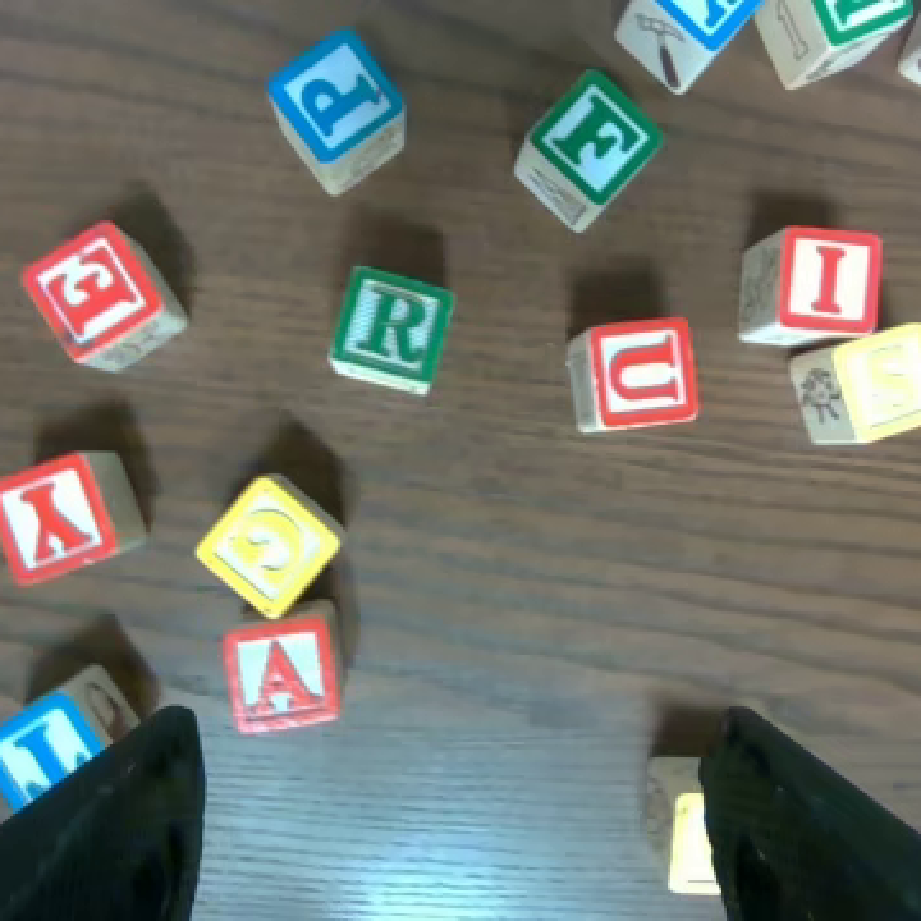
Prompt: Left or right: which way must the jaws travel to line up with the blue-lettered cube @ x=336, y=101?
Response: Left.

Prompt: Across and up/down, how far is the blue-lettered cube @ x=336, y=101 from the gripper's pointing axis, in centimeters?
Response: 3.1 centimeters left, then 6.0 centimeters up.

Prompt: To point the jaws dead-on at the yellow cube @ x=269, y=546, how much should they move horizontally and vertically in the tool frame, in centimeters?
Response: 5.0 centimeters left, then 5.2 centimeters down.

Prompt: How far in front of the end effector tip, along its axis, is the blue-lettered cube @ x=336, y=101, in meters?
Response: About 0.184 meters.

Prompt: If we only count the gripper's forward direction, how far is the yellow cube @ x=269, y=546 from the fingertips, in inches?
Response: About 5.1 inches.

